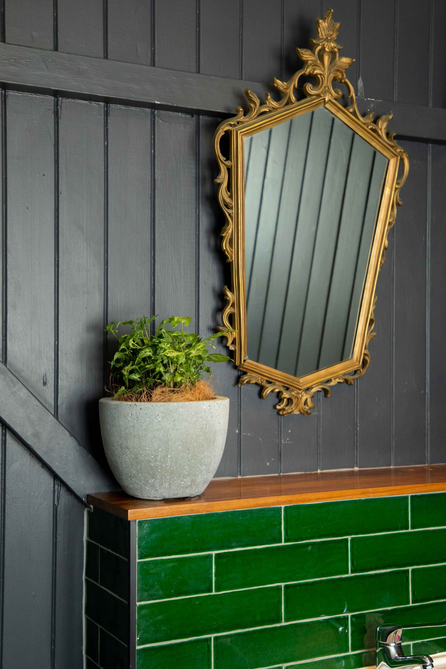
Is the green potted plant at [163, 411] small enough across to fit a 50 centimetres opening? yep
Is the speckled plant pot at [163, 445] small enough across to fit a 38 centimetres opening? yep
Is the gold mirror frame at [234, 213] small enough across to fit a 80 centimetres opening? yep
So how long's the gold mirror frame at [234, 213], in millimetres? 739 millimetres
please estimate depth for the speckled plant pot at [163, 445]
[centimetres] 152.2 centimetres
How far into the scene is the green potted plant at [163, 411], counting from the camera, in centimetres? 152.1 centimetres
